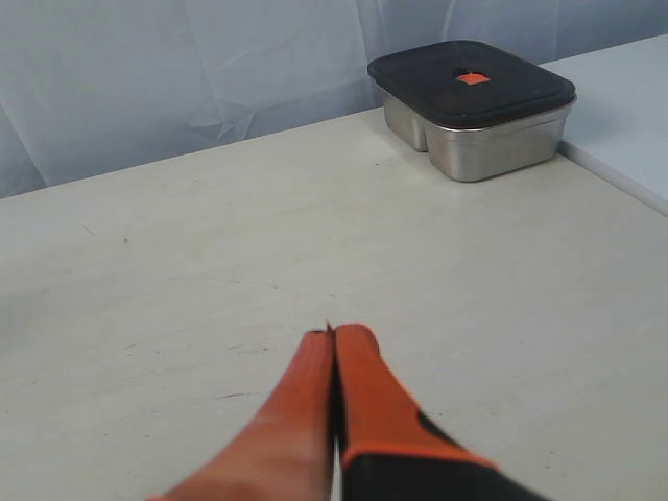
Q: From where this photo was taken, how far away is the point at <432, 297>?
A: ~37.7cm
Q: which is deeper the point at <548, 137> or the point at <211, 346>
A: the point at <548, 137>
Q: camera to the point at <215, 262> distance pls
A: ~45.3cm
